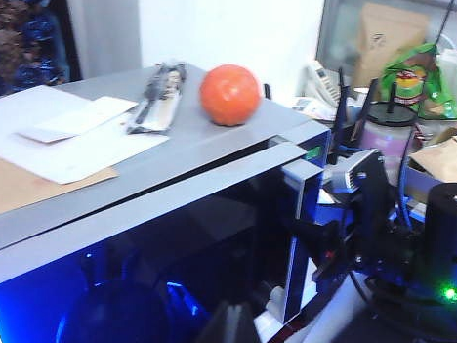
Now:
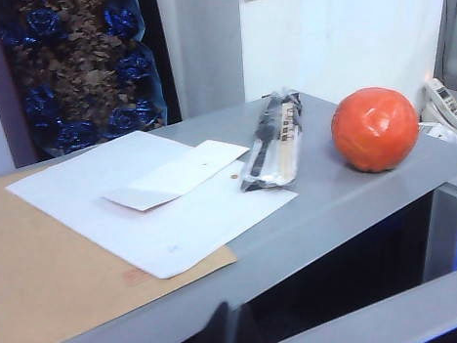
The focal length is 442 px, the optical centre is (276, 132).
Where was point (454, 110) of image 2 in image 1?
[329, 88]
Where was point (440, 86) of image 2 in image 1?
[319, 67]
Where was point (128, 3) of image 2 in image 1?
out of view
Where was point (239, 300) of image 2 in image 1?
[117, 198]
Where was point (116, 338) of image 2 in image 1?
[29, 216]
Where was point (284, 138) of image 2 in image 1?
[165, 98]
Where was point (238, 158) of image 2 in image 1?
[127, 111]
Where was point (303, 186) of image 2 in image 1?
[175, 132]
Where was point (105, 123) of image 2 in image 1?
[11, 77]
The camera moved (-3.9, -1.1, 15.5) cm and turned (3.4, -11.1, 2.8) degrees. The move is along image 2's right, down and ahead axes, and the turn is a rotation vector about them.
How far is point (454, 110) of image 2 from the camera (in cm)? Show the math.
Match in image 1: (329, 88)
Lens distortion: small
With the camera's turn undone = (329, 88) rotated by (-3.4, 11.1, -2.8) degrees = (417, 108)
Disparity in x = 417 - 454 = -37 px
Pixels from centre = 417 - 276 = 141 px
Depth = (focal length * move right - pixels from centre * move ahead) / disparity = (442 * (-3.9) - 141 * 15.5) / (-37) = (-1723.8 - 2185.5) / (-37) = -3909.3 / (-37) = 105.7 cm
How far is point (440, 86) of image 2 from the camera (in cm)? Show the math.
Match in image 1: (319, 67)
Lens distortion: small
With the camera's turn undone = (319, 67) rotated by (-3.4, 11.1, -2.8) degrees = (405, 87)
Disparity in x = 405 - 440 = -35 px
Pixels from centre = 405 - 276 = 129 px
Depth = (focal length * move right - pixels from centre * move ahead) / disparity = (442 * (-3.9) - 129 * 15.5) / (-35) = (-1723.8 - 1999.5) / (-35) = -3723.3 / (-35) = 106.4 cm
